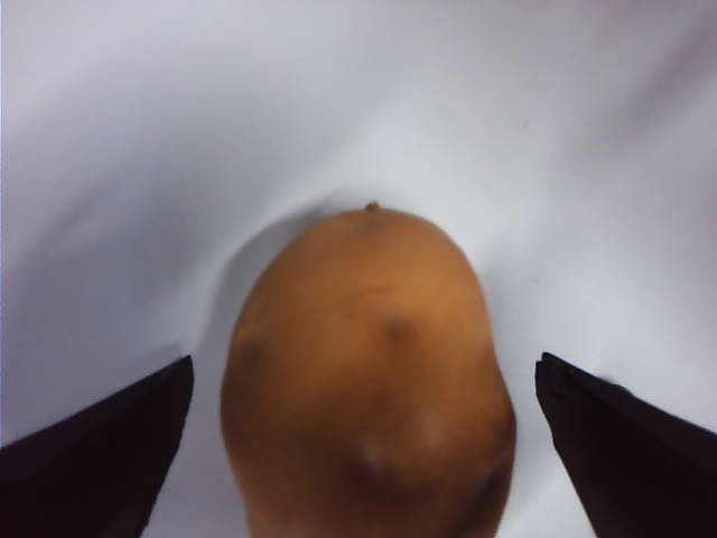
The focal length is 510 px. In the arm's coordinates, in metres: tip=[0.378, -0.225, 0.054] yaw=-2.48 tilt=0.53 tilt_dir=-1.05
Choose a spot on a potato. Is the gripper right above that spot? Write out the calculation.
Potato: pixel (370, 381)
Spot straight below the gripper: (366, 372)
Offset right in the image ≈ -0.002 m
Offset up in the image ≈ -0.001 m
Image right, in the arm's axes = (cos(yaw), sin(yaw)) = (cos(-2.48), sin(-2.48)) = (-0.789, -0.614)
Image up, in the arm's axes = (-sin(yaw), cos(yaw)) = (0.614, -0.789)
Move = offset right × image right + offset up × image up = -0.002 × (-0.789, -0.614) + (-0.001) × (0.614, -0.789) = (0.001, 0.002) m
Target = tip + move = (0.378, -0.225) + (0.001, 0.002) = (0.379, -0.223) m
Distance to move = √(0.001² + 0.002²) = 0.002 m
Lined up (within 0.02 m)? 0.002 < 0.02, so yes
